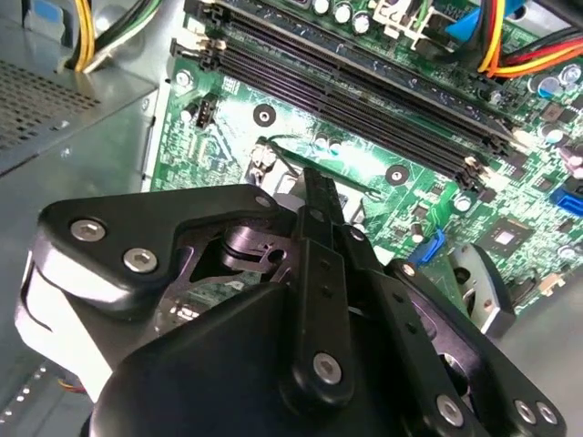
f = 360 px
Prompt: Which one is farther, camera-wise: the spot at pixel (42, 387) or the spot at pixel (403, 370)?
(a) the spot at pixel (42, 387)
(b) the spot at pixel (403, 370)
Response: a

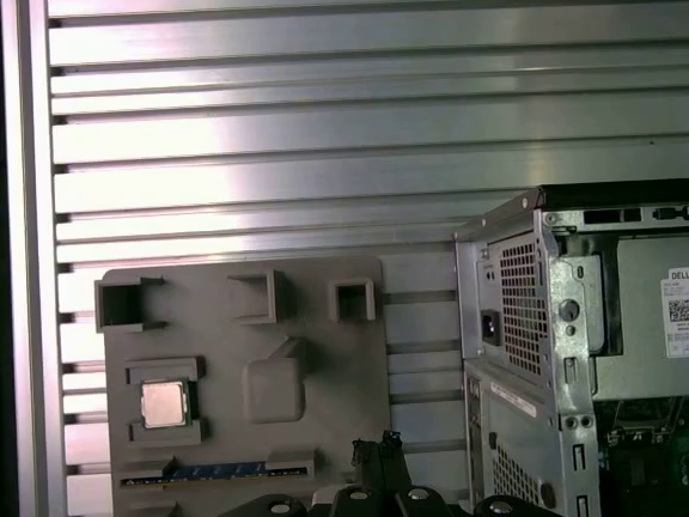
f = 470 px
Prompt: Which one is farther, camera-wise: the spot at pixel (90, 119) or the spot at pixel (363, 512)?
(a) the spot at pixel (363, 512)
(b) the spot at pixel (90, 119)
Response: b

